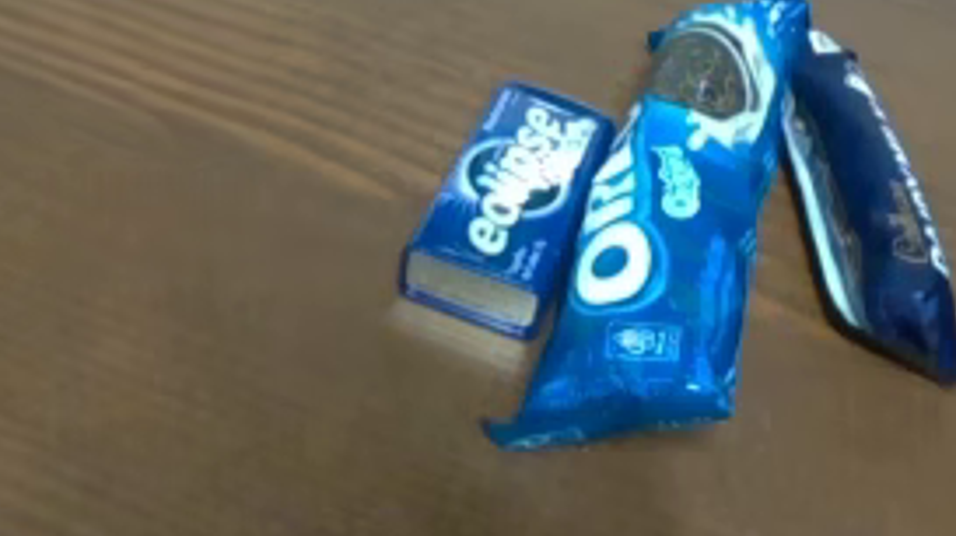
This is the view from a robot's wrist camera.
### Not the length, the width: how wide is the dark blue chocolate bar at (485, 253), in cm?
Approximately 3.8 cm.

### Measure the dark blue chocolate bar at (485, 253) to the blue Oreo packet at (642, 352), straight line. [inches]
About 2.0 in, straight-line.

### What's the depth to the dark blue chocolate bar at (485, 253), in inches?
11.5 in or so.

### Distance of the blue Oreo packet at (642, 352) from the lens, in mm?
264 mm from the camera.

